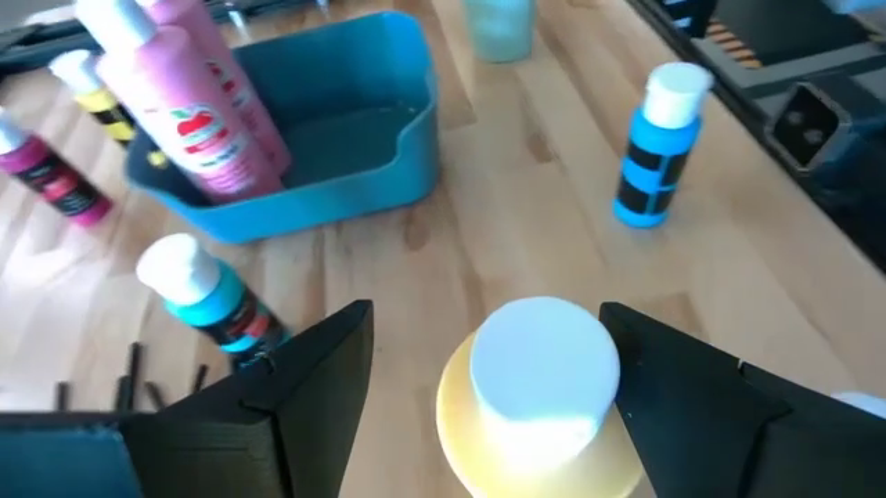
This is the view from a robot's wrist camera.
If we only count the gripper's forward direction, how far is the tray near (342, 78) from the fingertips?
A) 29.8 centimeters
B) 43.3 centimeters
A) 29.8 centimeters
Operator question: is the tray to the gripper's left in this view?
A) No
B) Yes
B) Yes
Say whether the yellow bottle near (72, 67) is less than 83 centimeters from the pincer tips.
A) No
B) Yes
B) Yes
Gripper tips nearest to the white cap near (681, 80) or the pink squeeze bottle near (152, 69)?
A) the pink squeeze bottle
B) the white cap
B) the white cap
Vertically, in the tool's frame, how far is it from the tool tip's line to the tray?
A) down by 6.5 centimeters
B) up by 6.5 centimeters
B) up by 6.5 centimeters
